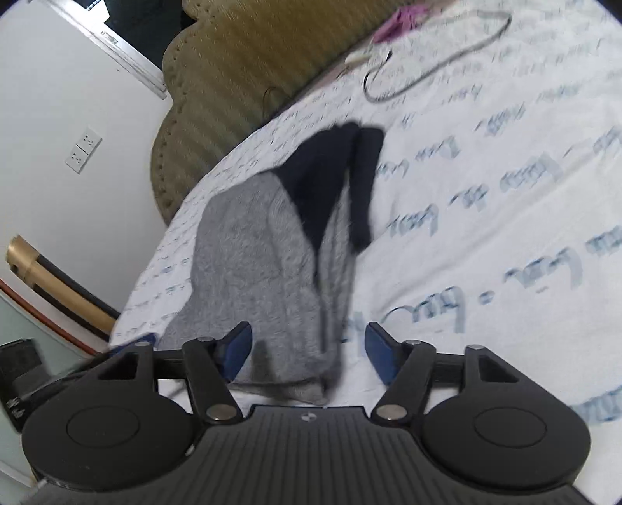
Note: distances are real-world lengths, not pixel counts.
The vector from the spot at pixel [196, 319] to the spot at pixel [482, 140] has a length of 27.3 centimetres.
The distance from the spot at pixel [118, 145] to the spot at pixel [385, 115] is 108.2 centimetres.
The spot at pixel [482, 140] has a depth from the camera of 16.5 centimetres.
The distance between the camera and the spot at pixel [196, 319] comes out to 24.2 centimetres.
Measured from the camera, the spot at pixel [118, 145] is 90.5 centimetres away.
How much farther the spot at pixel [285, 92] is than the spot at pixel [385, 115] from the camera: 77.5 centimetres.
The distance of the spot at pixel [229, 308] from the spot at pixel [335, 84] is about 55.7 centimetres.
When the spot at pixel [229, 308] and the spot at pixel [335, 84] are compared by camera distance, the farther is the spot at pixel [335, 84].
